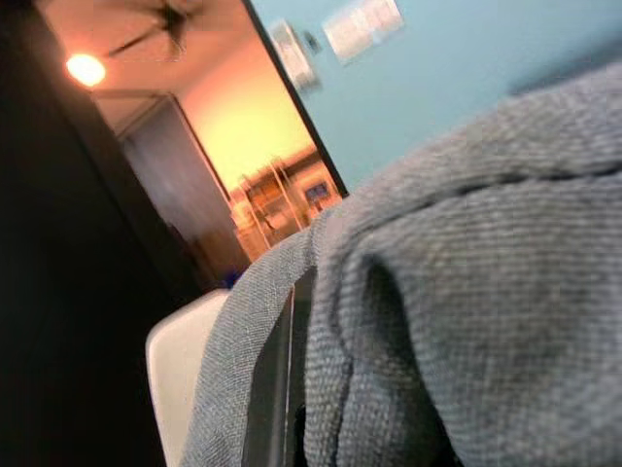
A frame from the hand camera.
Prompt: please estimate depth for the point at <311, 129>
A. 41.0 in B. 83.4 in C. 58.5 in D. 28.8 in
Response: A. 41.0 in

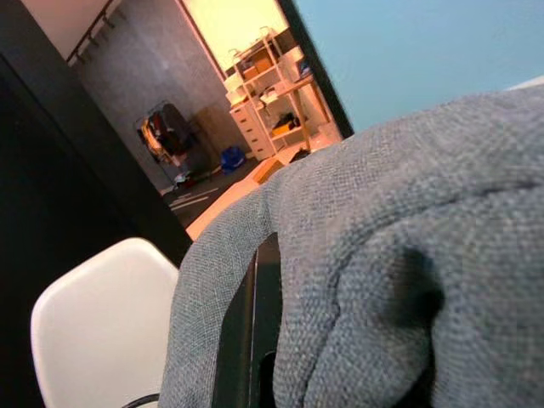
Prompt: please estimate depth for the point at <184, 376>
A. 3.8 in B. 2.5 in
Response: A. 3.8 in

